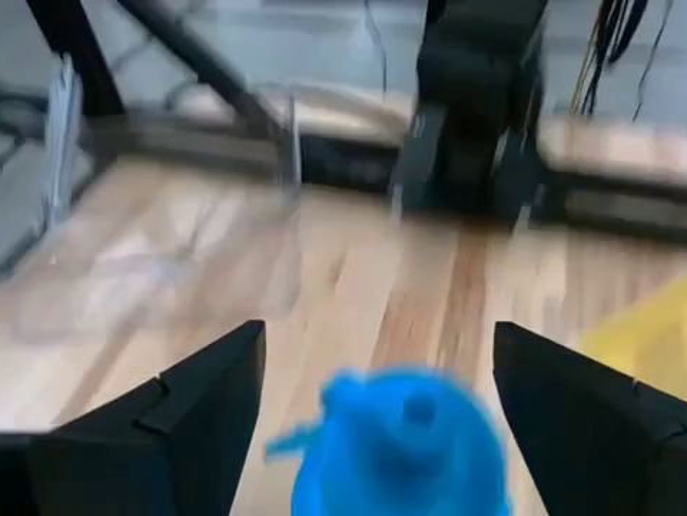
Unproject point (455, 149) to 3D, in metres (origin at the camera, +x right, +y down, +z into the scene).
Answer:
(0.093, -0.090, 0.389)

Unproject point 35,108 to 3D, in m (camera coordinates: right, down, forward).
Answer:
(-0.376, -0.182, 0.558)

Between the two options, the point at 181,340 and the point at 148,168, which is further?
the point at 148,168

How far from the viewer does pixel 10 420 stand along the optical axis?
308mm

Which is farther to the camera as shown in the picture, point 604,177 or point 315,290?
point 604,177

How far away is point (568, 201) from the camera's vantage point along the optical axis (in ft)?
1.343

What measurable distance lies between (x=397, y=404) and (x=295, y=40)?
2.572 meters

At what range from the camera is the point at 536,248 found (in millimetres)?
395

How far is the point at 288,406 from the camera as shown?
1.014 ft

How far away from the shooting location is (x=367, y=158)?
0.455m

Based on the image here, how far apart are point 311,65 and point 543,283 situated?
2.110 m

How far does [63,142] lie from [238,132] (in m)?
0.164

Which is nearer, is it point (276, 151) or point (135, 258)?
point (135, 258)

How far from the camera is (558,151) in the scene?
472mm

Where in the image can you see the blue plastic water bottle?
(404, 439)

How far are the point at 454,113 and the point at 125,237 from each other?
308mm

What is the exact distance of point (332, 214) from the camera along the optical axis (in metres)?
0.431

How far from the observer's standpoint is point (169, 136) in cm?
49.2
